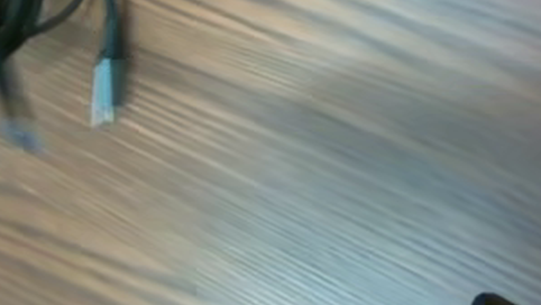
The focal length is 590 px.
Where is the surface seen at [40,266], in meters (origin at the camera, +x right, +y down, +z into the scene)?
(-0.115, 0.057, 0.285)

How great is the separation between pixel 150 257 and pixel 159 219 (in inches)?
0.77

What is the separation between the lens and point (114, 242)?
0.261 m

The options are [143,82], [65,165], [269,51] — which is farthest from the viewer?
[65,165]

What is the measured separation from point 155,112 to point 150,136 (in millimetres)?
11

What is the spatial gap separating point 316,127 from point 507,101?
0.060 meters

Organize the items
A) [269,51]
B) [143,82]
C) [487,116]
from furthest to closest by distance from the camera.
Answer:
1. [143,82]
2. [269,51]
3. [487,116]

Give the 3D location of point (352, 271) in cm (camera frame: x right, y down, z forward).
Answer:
(2.8, 4.2, 21.8)

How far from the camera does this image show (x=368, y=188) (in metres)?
0.207

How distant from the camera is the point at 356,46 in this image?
0.641 feet

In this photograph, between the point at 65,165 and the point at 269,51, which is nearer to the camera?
the point at 269,51

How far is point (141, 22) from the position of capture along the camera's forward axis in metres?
0.224

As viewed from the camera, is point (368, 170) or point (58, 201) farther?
point (58, 201)

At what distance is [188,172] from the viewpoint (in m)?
0.235

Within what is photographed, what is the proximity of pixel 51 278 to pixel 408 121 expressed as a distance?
0.191m

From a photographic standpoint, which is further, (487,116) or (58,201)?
(58,201)

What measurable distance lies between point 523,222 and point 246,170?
9.3 cm

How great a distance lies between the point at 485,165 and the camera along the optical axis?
19.1 centimetres

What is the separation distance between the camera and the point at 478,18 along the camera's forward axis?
7.07 inches

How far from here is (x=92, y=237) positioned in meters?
0.266

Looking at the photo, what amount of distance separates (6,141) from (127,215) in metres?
0.076

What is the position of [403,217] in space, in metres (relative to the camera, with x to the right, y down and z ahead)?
(0.043, 0.021, 0.206)

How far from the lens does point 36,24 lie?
9.52 inches
